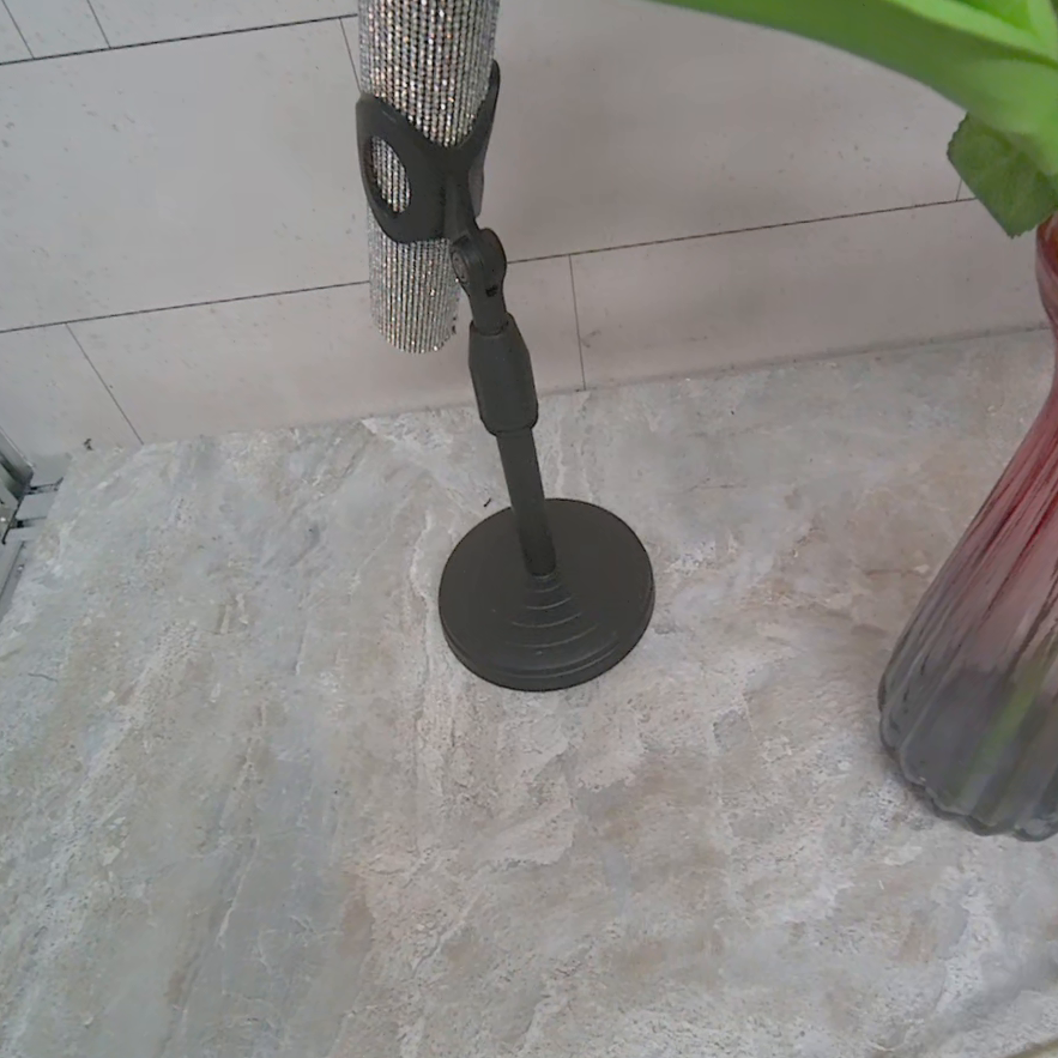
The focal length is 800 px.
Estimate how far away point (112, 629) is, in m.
0.438
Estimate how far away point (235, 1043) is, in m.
0.316
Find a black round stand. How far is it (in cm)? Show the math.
Pixel: (540, 633)
Edges: (441, 621), (652, 571)
Size in the image = √((652 - 441)² + (621 - 571)²) = 217 px
Physical size ≈ 11.0 cm
Depth = focal length × physical size / size in the image = 800 × 11.0 / 217 = 40.6 cm
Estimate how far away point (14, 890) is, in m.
0.358
